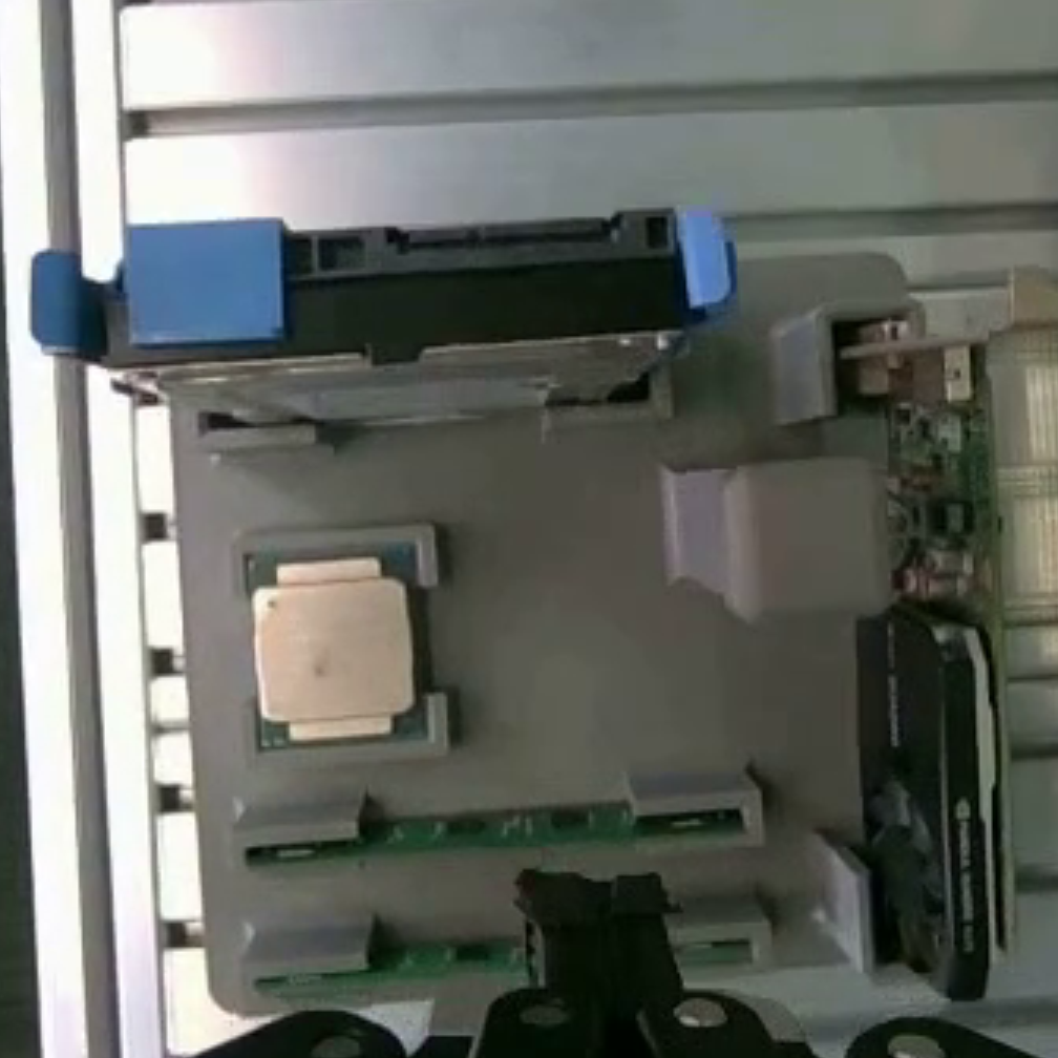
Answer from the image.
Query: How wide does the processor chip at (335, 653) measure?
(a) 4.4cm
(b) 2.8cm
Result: a
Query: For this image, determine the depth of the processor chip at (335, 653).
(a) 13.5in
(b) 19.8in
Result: a
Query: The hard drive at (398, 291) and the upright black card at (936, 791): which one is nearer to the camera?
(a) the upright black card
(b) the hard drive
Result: b
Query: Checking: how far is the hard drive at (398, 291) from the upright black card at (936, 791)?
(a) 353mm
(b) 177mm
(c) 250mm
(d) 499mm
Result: b
